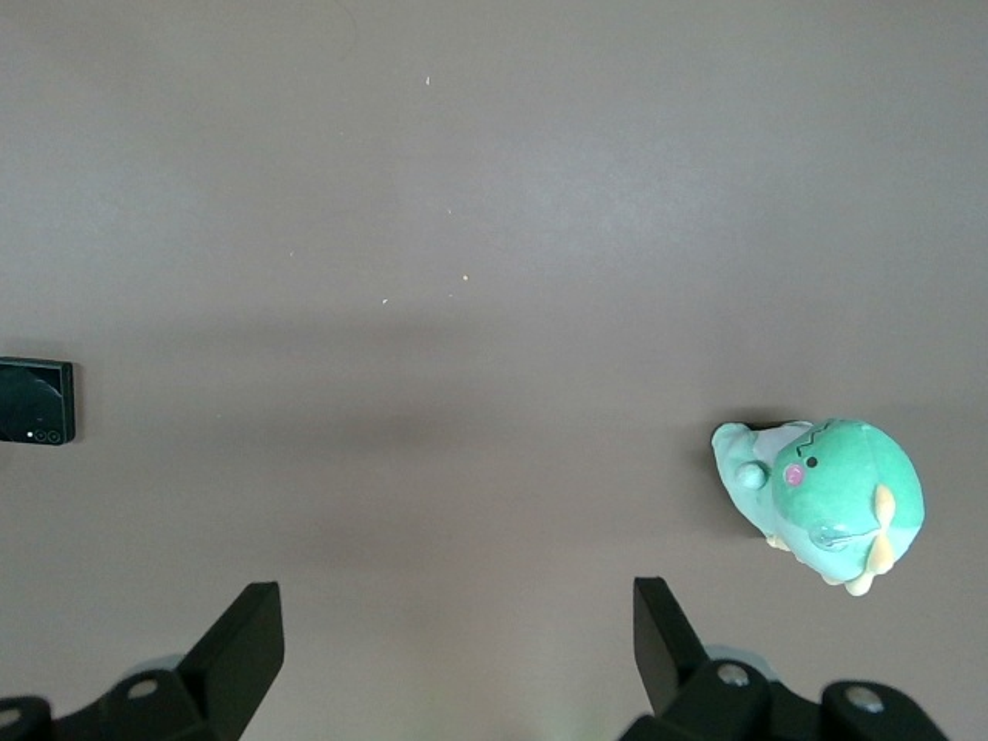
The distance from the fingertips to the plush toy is 37 cm.
